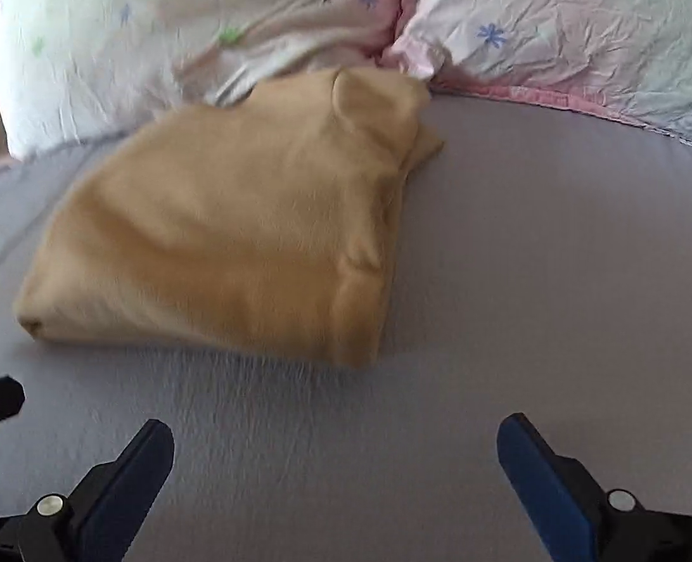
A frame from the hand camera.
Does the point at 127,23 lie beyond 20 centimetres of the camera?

Yep

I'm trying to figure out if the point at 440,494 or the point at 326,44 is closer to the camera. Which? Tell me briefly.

The closer one is the point at 440,494.

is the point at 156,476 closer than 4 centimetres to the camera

Nope

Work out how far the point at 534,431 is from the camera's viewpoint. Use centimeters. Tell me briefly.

The depth is 9.7 centimetres.

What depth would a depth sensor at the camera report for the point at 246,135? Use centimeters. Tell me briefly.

21.4 centimetres, roughly.

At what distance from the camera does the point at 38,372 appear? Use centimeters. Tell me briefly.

About 17.6 centimetres from the camera.

